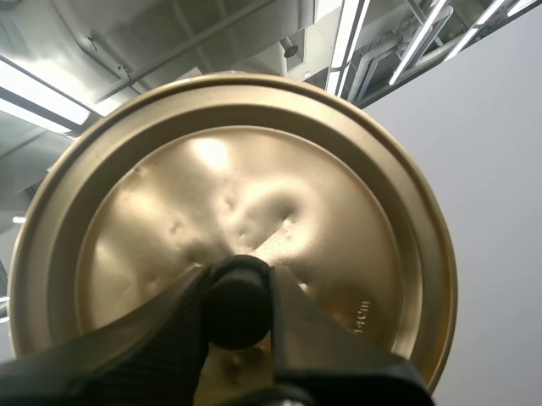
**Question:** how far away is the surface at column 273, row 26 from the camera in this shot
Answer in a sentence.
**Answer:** The depth at the surface at column 273, row 26 is 2.21 m.

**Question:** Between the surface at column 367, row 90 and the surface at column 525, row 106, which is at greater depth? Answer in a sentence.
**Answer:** When the surface at column 367, row 90 and the surface at column 525, row 106 are compared by camera distance, the farther is the surface at column 367, row 90.

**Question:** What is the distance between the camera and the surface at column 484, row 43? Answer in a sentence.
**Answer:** The depth of the surface at column 484, row 43 is 0.55 m.

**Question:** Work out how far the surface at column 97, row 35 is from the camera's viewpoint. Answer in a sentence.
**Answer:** The distance from the camera to the surface at column 97, row 35 is 1.80 m.

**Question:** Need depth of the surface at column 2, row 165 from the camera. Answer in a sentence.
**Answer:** The surface at column 2, row 165 appears at a camera distance of 2.61 m.

